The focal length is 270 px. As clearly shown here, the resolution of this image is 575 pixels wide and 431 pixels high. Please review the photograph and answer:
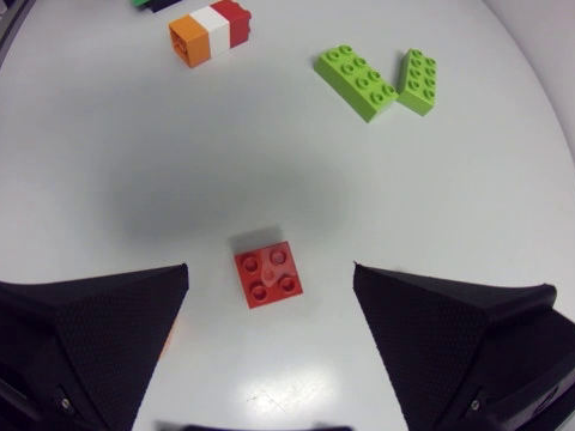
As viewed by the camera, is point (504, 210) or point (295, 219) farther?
point (504, 210)

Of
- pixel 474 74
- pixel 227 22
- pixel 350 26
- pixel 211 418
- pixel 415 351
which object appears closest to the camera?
pixel 415 351

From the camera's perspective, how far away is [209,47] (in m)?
0.175

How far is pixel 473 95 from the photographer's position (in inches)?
9.28

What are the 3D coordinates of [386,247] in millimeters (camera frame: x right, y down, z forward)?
(69, 23, 182)

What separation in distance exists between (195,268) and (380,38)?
0.886 feet

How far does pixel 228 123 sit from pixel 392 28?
8.68 inches

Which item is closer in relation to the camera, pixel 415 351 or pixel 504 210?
pixel 415 351

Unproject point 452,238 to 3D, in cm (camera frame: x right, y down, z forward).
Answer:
(13.5, 2.1, 19.4)

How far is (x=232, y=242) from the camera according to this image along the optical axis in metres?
0.167

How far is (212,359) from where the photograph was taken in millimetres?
150

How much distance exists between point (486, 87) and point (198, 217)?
0.356 m

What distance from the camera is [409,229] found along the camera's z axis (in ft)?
0.617

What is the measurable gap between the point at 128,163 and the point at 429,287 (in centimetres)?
18.6

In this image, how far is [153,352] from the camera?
0.081 meters

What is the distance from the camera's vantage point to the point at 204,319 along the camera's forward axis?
0.508ft

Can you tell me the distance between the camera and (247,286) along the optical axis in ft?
0.475
